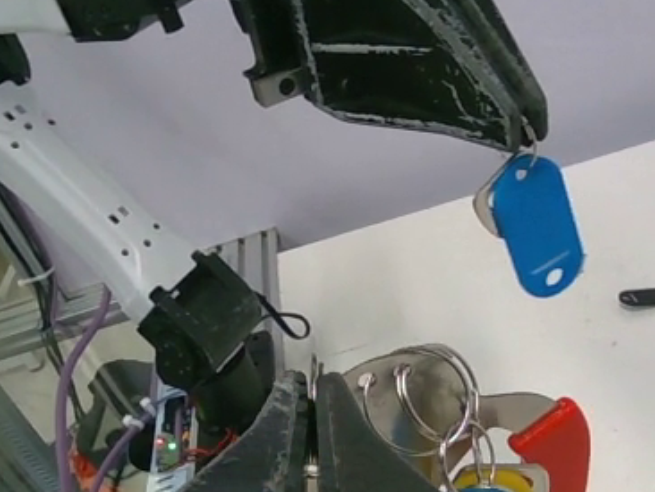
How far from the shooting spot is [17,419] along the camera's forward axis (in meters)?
0.93

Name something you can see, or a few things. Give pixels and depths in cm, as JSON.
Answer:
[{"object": "black key", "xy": [654, 297], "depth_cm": 56.9}, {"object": "blue tag", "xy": [534, 228], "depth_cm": 19.0}]

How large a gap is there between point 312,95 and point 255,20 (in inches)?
1.21

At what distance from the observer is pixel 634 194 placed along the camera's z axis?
713mm

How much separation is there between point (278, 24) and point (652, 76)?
70.2 centimetres

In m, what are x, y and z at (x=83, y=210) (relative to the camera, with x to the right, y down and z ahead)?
(-0.178, -0.025, 0.509)

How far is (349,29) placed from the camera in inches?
8.77

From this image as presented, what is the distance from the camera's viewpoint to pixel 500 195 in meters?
0.19

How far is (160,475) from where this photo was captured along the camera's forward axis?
0.57 meters

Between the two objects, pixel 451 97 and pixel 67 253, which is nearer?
pixel 451 97

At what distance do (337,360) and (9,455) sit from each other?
0.57m

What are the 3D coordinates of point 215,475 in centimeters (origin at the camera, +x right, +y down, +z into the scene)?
(-1.4, 2.9, 8.7)

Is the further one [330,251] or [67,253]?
[67,253]

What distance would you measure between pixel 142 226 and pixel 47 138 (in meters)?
0.09

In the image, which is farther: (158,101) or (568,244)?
(158,101)

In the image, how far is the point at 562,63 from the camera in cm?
79.6

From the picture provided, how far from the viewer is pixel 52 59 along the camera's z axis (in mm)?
746

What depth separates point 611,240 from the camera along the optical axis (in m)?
0.66
